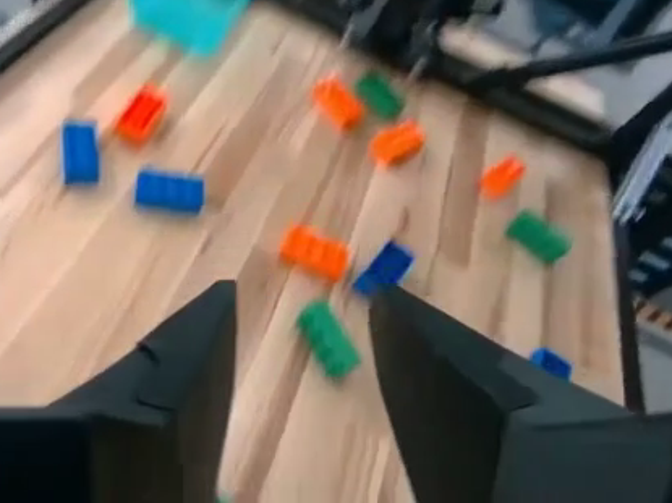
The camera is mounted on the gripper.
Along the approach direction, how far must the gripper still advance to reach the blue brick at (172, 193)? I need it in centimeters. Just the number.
37
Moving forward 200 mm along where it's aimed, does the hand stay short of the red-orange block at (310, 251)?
Yes
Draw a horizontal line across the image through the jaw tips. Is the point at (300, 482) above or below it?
Below
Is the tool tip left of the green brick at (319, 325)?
Yes
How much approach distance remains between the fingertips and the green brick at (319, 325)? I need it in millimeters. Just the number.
296
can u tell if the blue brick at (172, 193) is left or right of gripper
left
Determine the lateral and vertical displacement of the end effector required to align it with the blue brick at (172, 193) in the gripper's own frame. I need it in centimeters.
left 10, then down 9
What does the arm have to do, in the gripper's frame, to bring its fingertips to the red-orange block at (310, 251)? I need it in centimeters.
right 3, then down 15, then forward 36
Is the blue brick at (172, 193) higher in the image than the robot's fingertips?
Yes
